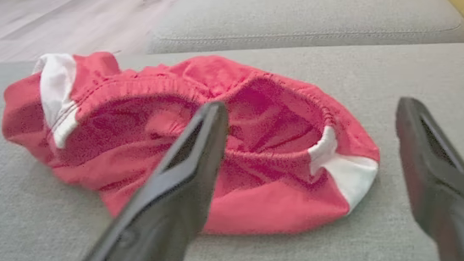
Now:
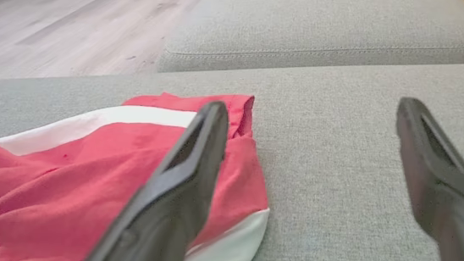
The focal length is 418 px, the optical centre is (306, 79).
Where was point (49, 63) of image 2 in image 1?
[34, 58]
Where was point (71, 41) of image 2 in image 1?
[55, 37]
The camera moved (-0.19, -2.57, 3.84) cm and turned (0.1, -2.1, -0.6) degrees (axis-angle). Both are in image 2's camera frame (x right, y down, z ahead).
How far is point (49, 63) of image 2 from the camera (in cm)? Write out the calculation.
Match in image 1: (34, 58)
Lens distortion: small
Corrected for the turn = (34, 58) rotated by (-0.1, 2.1, 0.6) degrees = (56, 56)
Shift in x = 56 - 49 = 7 px, too small to triangulate
Depth by eye ~ 147.6 cm
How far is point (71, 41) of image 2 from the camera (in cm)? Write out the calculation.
Match in image 1: (55, 37)
Lens distortion: small
Corrected for the turn = (55, 37) rotated by (-0.1, 2.1, 0.6) degrees = (76, 36)
Shift in x = 76 - 71 = 5 px, too small to triangulate
Depth by eye ~ 168.1 cm
